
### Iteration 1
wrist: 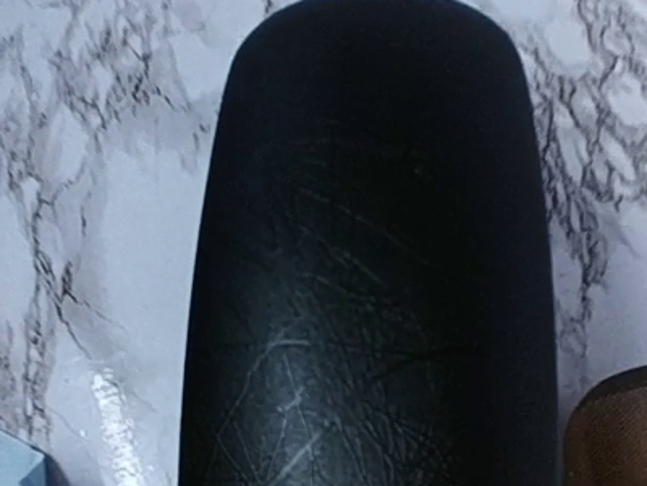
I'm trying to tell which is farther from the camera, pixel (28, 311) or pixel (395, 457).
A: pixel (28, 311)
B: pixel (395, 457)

A

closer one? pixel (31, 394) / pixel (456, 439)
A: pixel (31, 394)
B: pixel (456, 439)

B

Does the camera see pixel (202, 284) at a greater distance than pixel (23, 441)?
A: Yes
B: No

B

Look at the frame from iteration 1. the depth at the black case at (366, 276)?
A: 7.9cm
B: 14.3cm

A


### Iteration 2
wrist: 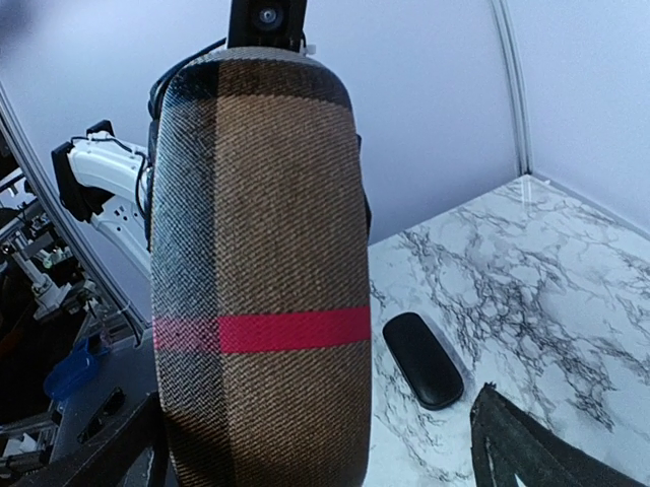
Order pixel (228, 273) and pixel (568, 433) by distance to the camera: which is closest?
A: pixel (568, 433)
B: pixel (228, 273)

B


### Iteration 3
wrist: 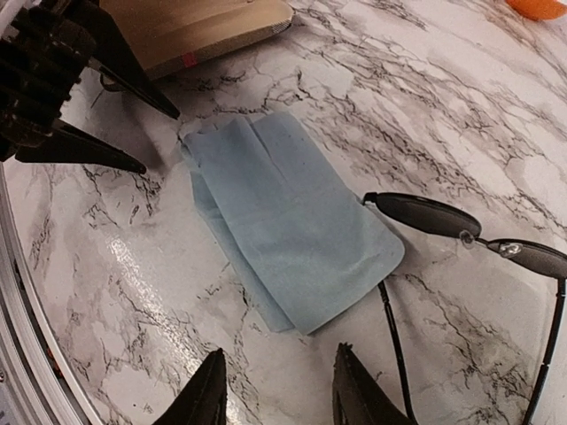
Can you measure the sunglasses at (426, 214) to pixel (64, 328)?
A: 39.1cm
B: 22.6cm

B

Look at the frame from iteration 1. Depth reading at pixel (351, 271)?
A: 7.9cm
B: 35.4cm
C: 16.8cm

A


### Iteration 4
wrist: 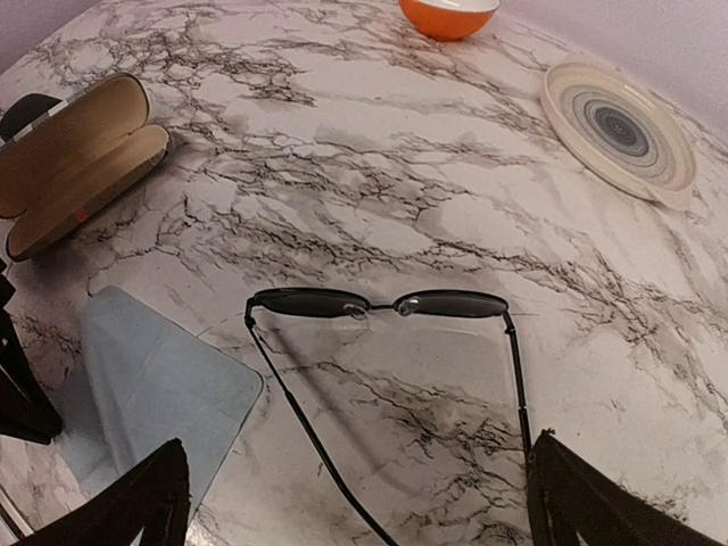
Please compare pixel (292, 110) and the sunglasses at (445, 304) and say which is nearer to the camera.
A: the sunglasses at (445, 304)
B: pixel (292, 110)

A


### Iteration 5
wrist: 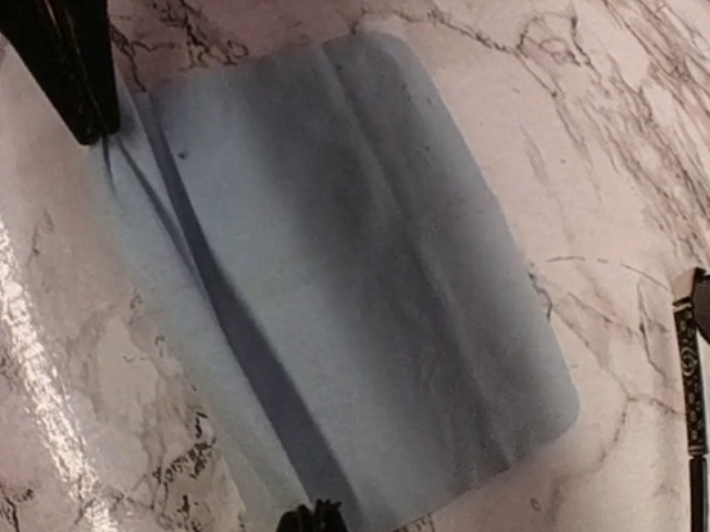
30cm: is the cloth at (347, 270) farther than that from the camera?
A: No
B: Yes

A

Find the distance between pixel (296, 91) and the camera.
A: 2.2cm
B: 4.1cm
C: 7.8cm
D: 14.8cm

D

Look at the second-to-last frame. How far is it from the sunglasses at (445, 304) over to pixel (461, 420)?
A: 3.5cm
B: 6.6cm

B

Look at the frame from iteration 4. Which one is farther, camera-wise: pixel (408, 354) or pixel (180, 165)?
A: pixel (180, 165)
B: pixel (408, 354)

A

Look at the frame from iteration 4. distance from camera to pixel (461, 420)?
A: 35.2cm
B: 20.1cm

B

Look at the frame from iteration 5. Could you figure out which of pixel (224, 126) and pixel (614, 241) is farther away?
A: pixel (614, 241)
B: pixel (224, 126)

A

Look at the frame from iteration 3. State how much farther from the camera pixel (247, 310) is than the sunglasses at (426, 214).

2.3cm

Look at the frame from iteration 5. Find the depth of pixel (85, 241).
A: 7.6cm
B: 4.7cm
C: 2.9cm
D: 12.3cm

D

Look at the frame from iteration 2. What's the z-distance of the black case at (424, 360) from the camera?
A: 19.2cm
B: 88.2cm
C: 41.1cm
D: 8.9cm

C

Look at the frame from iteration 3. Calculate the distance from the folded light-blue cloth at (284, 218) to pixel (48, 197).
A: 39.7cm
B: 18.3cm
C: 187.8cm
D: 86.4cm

B

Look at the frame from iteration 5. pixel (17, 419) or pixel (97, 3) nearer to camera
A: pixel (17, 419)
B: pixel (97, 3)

B

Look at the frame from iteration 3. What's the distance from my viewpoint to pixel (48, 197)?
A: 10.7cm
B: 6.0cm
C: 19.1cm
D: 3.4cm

C

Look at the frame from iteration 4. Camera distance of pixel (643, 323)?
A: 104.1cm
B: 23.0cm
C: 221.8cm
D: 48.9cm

B

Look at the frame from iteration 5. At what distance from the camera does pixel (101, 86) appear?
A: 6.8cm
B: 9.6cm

B

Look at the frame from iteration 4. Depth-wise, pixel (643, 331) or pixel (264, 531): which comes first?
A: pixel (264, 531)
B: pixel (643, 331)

A

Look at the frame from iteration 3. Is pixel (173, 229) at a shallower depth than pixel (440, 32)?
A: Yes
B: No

A

